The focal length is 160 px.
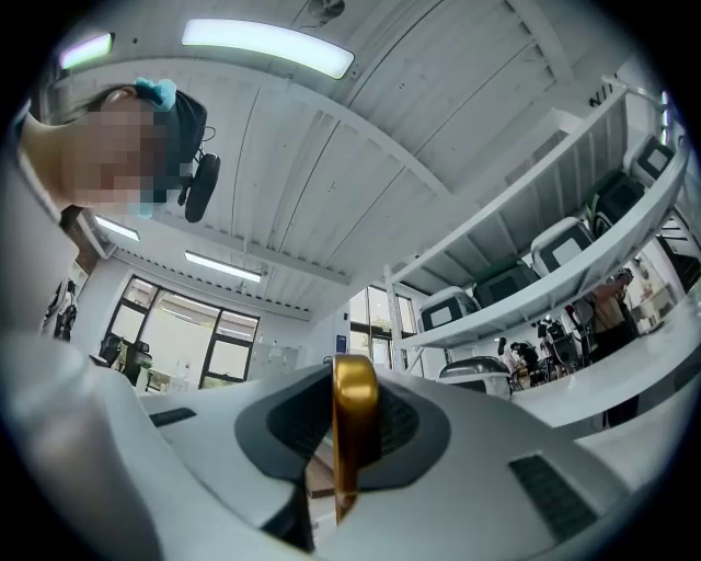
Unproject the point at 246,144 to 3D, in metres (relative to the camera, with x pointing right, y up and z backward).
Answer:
(-0.902, 1.196, -1.065)

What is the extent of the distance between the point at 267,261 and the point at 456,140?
246.7 centimetres

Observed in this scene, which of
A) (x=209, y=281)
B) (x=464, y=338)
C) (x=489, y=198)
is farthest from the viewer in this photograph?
(x=209, y=281)

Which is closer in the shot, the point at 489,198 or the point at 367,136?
the point at 367,136

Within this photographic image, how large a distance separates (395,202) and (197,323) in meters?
4.08

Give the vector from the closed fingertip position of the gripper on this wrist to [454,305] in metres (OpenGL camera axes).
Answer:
(0.525, -0.071, -0.632)

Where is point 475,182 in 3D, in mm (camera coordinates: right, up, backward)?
(1121, 870, -1131)

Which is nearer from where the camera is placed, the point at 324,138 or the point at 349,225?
the point at 324,138

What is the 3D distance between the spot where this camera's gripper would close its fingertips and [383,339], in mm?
4602

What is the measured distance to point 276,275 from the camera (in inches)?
103.47

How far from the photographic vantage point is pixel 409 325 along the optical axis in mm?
4925

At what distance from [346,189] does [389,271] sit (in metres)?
0.96

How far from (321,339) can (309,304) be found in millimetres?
859

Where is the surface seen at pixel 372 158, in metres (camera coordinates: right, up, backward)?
(0.202, 1.064, -1.245)

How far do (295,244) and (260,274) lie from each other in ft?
2.07

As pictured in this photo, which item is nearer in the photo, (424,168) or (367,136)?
(367,136)

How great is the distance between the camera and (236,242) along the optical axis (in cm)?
189.0

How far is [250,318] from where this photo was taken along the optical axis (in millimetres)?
3230

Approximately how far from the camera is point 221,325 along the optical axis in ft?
9.39

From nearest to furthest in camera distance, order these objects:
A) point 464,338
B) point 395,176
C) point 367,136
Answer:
point 464,338 < point 367,136 < point 395,176

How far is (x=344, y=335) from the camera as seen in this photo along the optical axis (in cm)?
382.1

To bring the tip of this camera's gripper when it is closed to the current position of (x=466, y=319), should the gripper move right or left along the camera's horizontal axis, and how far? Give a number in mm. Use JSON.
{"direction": "right", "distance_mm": 468}

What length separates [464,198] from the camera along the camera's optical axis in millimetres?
1271

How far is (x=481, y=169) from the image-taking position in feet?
3.57

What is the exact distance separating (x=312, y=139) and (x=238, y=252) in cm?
161.8

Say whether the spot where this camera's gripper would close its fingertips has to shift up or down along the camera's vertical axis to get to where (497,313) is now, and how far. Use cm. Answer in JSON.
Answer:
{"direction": "down", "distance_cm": 6.8}

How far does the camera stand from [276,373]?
8.290ft
